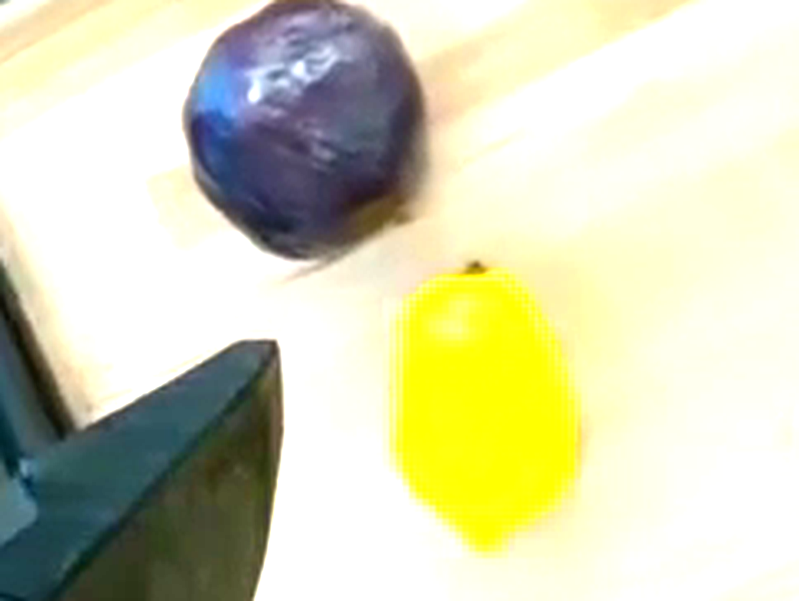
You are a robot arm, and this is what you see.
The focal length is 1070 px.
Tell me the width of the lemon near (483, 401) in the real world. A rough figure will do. About 47mm
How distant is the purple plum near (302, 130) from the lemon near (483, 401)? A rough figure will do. About 79mm
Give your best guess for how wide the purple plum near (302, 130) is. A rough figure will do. About 62mm
